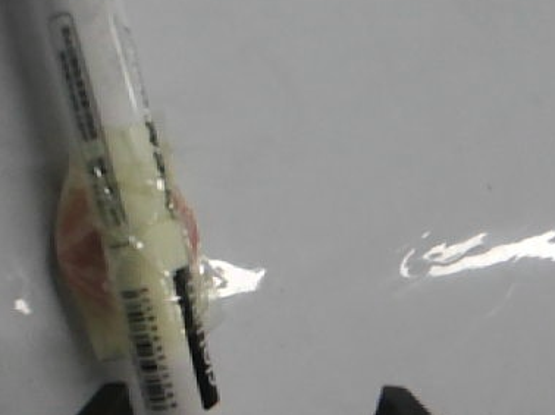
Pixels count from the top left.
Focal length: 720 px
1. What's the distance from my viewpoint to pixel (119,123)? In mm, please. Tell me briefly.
Pixel (119,123) appears at a camera distance of 137 mm.
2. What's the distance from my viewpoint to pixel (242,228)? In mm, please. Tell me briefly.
Pixel (242,228) appears at a camera distance of 172 mm.
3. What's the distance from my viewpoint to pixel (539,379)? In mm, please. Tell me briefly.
Pixel (539,379) appears at a camera distance of 207 mm.
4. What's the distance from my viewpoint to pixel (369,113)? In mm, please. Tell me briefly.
Pixel (369,113) appears at a camera distance of 187 mm.
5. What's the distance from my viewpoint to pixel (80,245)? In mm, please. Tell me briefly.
Pixel (80,245) appears at a camera distance of 146 mm.
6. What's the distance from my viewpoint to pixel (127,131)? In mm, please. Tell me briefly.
Pixel (127,131) appears at a camera distance of 138 mm.
